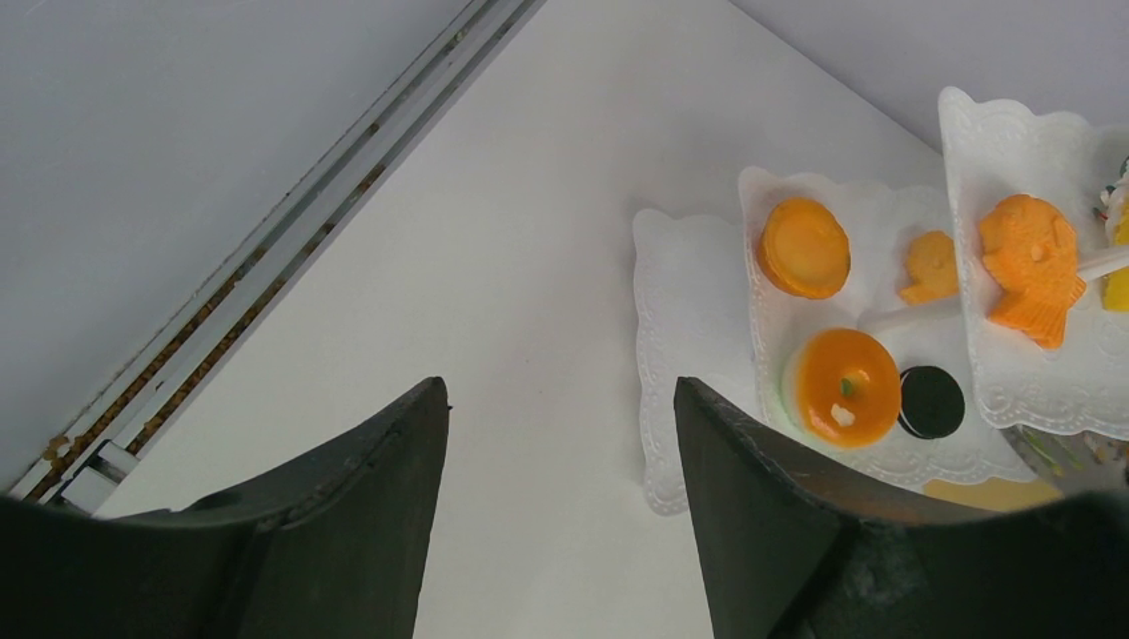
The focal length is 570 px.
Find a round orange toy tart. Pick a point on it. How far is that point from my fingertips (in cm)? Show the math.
Where the fingertips would meet: pixel (561, 390), depth ≈ 14.9 cm
Round orange toy tart: pixel (840, 373), depth ≈ 31.7 cm
Ahead = object depth - fingertip depth = 31.7 - 14.9 = 16.8 cm
Right of the fingertips ≈ 15.4 cm
Down from the fingertips ≈ 1.1 cm
Total distance = √(ahead² + right² + down²) = √(16.8² + 15.4² + 1.1²) = 22.8 cm
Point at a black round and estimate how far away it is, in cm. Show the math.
Location: (931, 418)
Opposite edges: (931, 366), (931, 438)
Span in the image = 438 - 366 = 72 px
Real span ≈ 4.5 cm
Depth = focal length × real span / span in the image = 570 × 4.5 / 72 = 35.6 cm
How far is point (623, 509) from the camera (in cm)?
43.0
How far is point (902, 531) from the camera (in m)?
0.049
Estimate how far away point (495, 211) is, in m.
0.471
